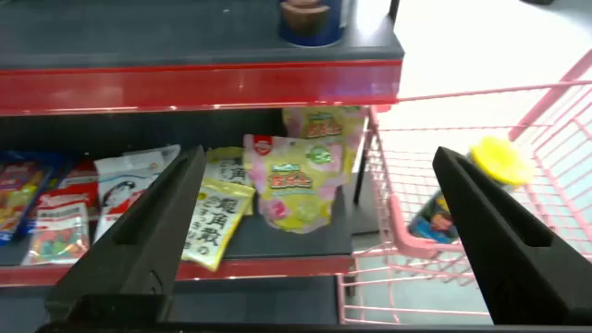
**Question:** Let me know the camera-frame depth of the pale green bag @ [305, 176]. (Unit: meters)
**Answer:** 0.531 meters

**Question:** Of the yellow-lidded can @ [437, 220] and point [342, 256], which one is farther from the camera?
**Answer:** point [342, 256]

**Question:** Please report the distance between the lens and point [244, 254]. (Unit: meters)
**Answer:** 0.595 meters

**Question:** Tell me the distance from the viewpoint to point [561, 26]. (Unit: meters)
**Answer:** 2.363 meters

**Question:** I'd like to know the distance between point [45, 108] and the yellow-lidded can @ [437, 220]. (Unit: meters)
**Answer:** 0.471 meters

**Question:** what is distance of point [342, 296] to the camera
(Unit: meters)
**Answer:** 0.900 meters

